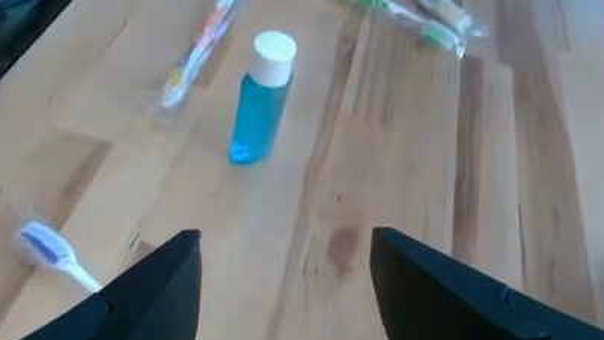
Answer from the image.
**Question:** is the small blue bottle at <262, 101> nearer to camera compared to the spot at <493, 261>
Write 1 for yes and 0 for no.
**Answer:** 1

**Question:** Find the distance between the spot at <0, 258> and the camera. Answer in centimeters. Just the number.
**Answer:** 24.2

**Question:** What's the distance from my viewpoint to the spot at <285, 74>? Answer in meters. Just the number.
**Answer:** 0.256

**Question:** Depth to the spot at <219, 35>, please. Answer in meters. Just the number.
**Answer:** 0.372

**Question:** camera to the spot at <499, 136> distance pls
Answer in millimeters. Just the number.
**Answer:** 379

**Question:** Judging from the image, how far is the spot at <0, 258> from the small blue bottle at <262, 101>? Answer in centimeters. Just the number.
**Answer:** 16.3

